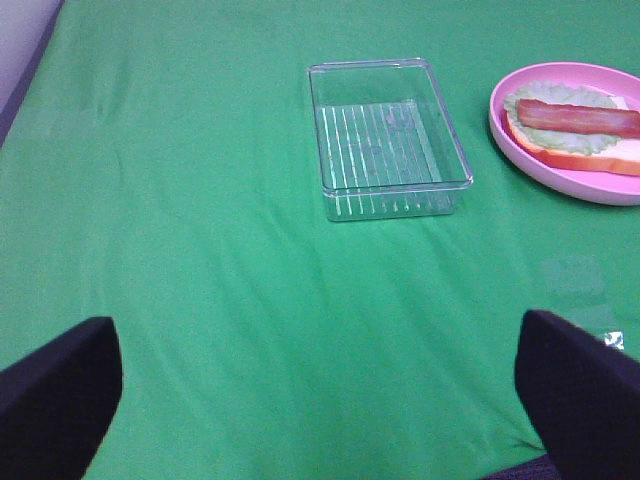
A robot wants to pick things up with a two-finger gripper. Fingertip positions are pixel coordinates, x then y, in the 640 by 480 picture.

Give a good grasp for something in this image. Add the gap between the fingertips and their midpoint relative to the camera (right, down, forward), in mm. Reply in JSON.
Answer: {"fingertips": [[413, 130], [460, 129]], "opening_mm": 50, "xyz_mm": [126, -93, 524]}

